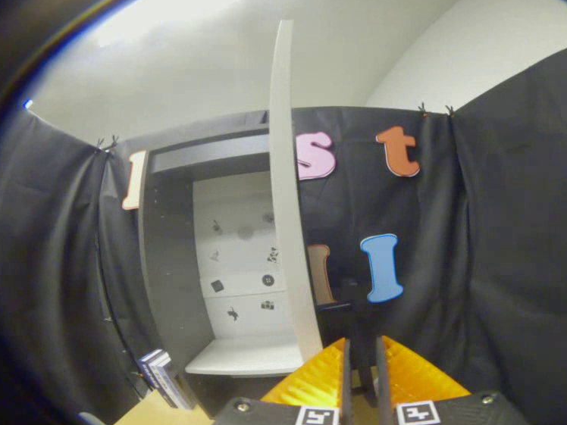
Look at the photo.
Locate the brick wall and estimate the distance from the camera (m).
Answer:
The camera can't see the brick wall from here.
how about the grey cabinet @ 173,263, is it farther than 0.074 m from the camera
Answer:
yes
